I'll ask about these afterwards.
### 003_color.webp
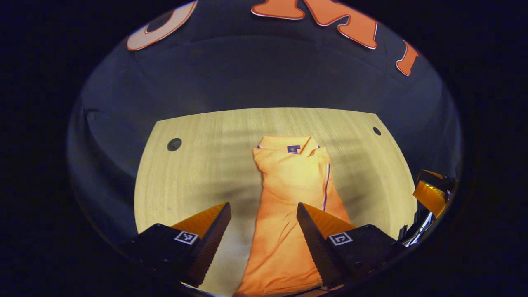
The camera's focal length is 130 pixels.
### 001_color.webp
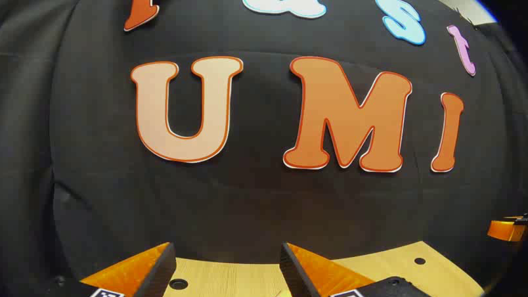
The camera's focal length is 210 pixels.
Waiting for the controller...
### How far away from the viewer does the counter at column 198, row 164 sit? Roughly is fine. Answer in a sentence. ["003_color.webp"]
The camera sees the counter at column 198, row 164 at a depth of 35 cm.

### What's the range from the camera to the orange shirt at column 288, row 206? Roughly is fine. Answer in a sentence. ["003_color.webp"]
The photo places the orange shirt at column 288, row 206 at a depth of 29 cm.

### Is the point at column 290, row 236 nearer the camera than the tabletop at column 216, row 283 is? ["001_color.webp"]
No.

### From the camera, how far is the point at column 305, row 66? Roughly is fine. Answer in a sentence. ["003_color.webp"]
The point at column 305, row 66 is at a depth of 30 cm.

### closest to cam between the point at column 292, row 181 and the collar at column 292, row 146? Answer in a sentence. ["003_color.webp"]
Out of the point at column 292, row 181 and the collar at column 292, row 146, closest to the camera is the point at column 292, row 181.

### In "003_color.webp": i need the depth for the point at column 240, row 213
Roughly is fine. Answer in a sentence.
From the lens, the point at column 240, row 213 is about 28 cm away.

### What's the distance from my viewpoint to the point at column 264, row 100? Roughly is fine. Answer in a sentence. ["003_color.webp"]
The camera sees the point at column 264, row 100 at a depth of 44 cm.

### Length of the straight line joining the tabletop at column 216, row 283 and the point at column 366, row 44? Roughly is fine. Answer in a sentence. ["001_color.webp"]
The straight-line distance between the tabletop at column 216, row 283 and the point at column 366, row 44 is 88 cm.

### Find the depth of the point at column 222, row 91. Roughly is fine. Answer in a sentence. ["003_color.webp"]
The estimated depth of the point at column 222, row 91 from the camera is 37 cm.

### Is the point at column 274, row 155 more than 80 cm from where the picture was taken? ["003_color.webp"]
No.

